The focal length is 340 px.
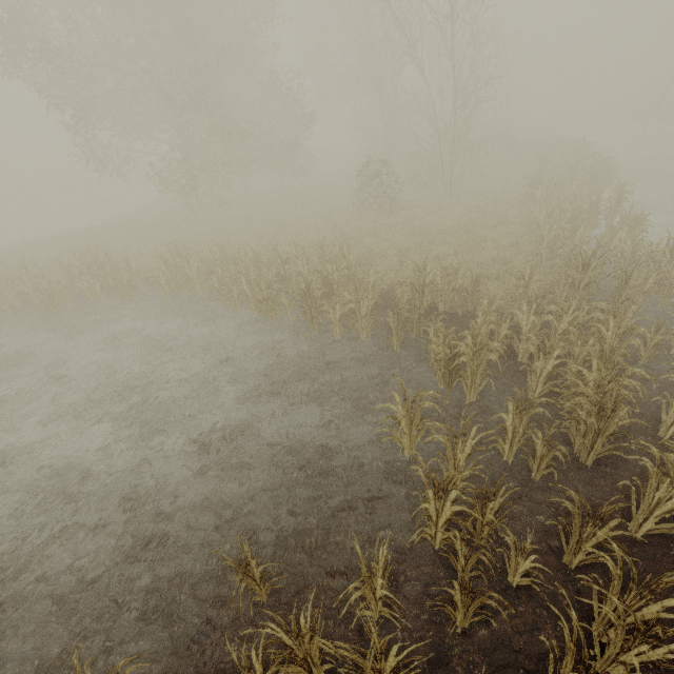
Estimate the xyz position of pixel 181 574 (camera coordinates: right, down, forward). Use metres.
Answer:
(-2.43, 3.71, 5.27)

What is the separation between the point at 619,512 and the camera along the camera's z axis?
5254mm

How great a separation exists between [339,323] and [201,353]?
4.36 metres

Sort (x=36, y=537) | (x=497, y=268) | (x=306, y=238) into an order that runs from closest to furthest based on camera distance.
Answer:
(x=36, y=537) < (x=497, y=268) < (x=306, y=238)

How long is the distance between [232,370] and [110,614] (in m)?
5.54

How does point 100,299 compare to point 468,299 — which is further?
point 100,299

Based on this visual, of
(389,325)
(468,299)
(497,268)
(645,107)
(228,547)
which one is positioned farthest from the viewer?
(645,107)

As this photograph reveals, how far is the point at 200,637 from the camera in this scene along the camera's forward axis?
180 inches

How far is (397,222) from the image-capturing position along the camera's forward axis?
17859 millimetres

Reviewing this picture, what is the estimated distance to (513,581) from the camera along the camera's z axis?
4.60m

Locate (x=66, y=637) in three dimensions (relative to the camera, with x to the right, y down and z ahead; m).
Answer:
(-3.82, 4.25, 4.76)

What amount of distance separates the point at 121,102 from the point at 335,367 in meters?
20.5

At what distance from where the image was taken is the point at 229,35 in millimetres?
23109

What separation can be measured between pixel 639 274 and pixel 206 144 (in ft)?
69.2

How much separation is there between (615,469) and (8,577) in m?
10.4

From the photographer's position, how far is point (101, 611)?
196 inches

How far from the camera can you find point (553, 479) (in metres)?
5.81

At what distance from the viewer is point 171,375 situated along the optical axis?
9.63 m

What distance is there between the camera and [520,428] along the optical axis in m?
5.43

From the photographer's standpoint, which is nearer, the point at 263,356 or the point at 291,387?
the point at 291,387

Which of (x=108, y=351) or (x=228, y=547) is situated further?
(x=108, y=351)
